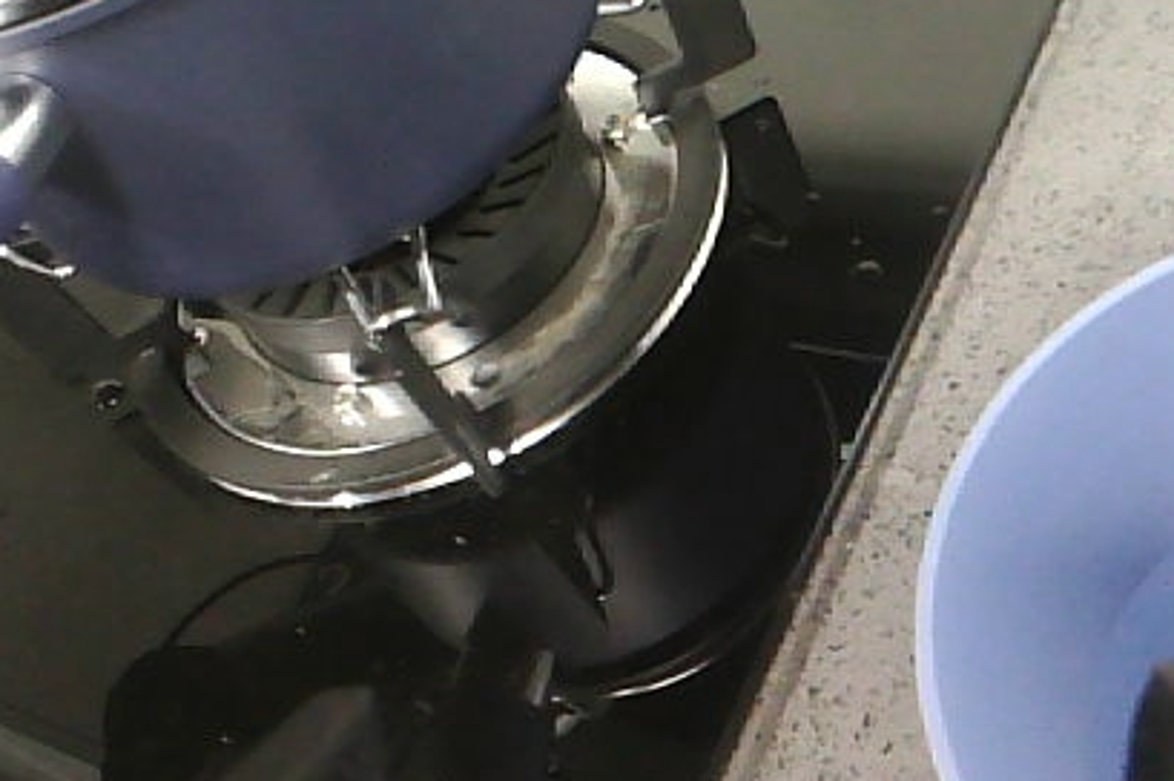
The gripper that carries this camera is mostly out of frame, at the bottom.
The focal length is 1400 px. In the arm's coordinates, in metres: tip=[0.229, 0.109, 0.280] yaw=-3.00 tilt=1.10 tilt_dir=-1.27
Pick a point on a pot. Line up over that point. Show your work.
Pot: at (202, 15)
Spot straight below the gripper: below the picture
Gap right in the picture ~ -0.108 m
Gap up in the picture ~ 0.172 m
Picture right, in the arm's axes = (cos(yaw), sin(yaw)) = (cos(-3.00), sin(-3.00)) = (-0.990, -0.141)
Picture up, in the arm's axes = (-sin(yaw), cos(yaw)) = (0.141, -0.990)
Move = gap right * picture right + gap up * picture up = -0.108 * (-0.990, -0.141) + 0.172 * (0.141, -0.990) = (0.131, -0.155) m
Target = tip + move = (0.229, 0.109) + (0.131, -0.155) = (0.360, -0.046) m
Distance to move = sqrt(0.131**2 + (-0.155)**2) = 0.203 m
Already lined up (within 0.02 m)? 0.203 >= 0.02, so no
